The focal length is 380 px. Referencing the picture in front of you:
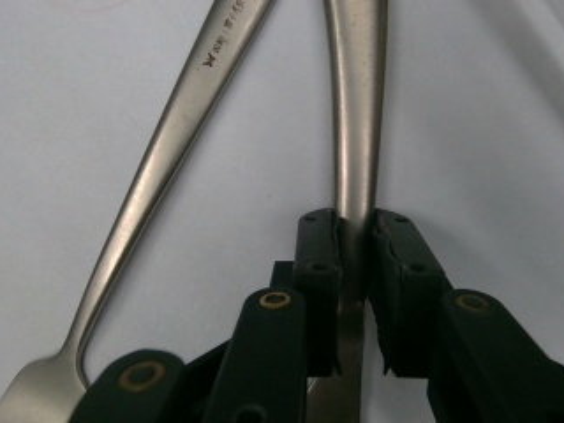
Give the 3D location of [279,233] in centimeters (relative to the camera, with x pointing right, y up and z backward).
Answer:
(0.0, -0.6, -10.6)

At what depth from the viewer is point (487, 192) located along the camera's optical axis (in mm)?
100

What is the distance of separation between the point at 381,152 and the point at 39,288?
10.2 centimetres

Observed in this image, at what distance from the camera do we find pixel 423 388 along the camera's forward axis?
0.333 feet

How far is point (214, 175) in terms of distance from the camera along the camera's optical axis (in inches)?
4.14

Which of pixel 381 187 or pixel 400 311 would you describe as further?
pixel 381 187

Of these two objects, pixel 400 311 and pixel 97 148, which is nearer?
pixel 400 311

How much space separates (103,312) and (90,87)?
2.44 inches

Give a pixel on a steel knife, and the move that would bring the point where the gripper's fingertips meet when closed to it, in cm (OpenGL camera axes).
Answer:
[355,133], offset (0.1, 2.7, 1.3)

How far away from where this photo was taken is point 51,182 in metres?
0.109

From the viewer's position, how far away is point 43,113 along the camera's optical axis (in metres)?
0.107

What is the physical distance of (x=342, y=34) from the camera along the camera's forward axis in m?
0.096

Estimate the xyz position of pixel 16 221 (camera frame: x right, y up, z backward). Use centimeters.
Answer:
(-7.2, -0.3, -11.1)

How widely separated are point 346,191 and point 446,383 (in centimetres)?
4.4

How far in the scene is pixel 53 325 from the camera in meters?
0.114

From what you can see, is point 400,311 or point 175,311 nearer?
point 400,311

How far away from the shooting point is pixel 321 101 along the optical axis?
10.1 cm

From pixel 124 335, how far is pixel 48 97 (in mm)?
68
